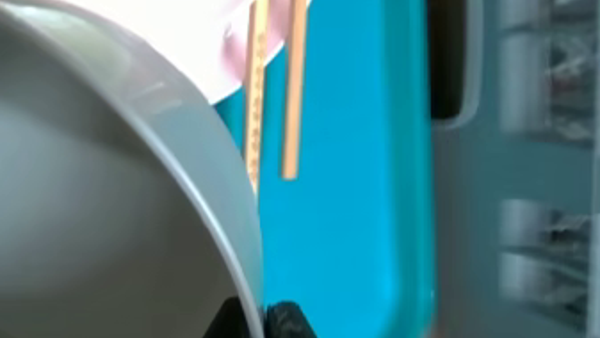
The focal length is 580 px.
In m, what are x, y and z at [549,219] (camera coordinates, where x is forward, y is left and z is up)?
(0.297, -0.122, -0.024)

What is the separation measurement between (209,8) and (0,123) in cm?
10.2

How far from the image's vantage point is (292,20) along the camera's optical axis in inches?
9.35

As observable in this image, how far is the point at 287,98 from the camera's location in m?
0.245

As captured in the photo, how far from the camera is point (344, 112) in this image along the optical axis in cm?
30.0

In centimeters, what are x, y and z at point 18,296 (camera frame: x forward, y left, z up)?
(14.6, 7.2, -3.2)

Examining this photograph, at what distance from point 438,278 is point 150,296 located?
0.257m

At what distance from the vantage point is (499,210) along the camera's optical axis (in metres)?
0.316

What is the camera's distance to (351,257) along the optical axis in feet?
1.067

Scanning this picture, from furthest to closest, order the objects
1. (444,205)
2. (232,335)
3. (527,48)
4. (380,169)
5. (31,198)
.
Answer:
(444,205) → (380,169) → (527,48) → (31,198) → (232,335)

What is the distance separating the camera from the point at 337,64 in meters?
0.291

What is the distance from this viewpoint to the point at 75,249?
14.4cm

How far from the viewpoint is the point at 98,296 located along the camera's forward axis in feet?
0.477

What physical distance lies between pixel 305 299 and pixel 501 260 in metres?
0.108

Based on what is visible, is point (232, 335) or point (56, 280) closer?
point (232, 335)

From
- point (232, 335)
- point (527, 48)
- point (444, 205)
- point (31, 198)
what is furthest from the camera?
point (444, 205)

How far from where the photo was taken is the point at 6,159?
0.442 feet

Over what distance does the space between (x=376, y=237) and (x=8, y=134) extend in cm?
23.4

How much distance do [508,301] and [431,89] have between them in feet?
0.404

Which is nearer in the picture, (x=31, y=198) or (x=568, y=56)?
(x=31, y=198)

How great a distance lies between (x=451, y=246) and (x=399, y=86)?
0.104 meters

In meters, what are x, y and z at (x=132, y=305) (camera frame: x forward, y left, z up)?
(0.144, 0.042, -0.034)
